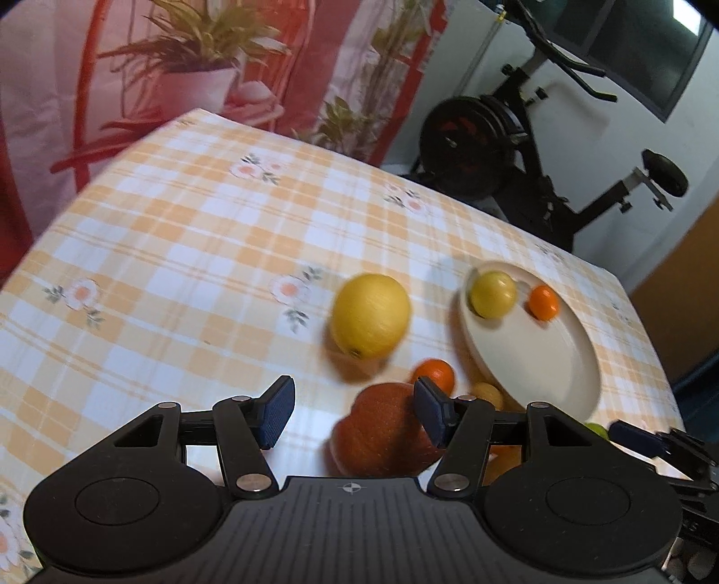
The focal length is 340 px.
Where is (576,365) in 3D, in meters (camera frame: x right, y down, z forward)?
(0.256, 0.070, 0.316)

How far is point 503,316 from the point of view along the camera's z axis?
301 millimetres

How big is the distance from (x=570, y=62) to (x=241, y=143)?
3.368 feet

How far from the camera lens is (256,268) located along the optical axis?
26.5 centimetres

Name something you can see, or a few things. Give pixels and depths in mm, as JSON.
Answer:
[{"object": "lemon", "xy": [371, 315], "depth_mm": 211}, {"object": "red apple", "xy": [382, 436], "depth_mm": 142}]

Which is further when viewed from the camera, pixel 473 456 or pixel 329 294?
pixel 329 294

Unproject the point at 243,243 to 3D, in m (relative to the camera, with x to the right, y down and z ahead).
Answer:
(-0.094, -0.052, 0.277)

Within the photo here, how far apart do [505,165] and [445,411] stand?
1.337m

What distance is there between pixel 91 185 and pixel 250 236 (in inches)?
7.75

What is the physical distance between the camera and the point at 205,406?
18.4 centimetres

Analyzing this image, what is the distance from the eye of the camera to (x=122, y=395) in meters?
0.167

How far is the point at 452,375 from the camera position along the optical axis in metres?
0.225

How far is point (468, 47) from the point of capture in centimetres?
117.0

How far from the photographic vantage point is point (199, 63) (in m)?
0.381

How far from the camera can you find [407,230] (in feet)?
1.218

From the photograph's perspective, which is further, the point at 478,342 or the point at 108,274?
the point at 478,342

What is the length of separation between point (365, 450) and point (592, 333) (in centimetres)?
41.2
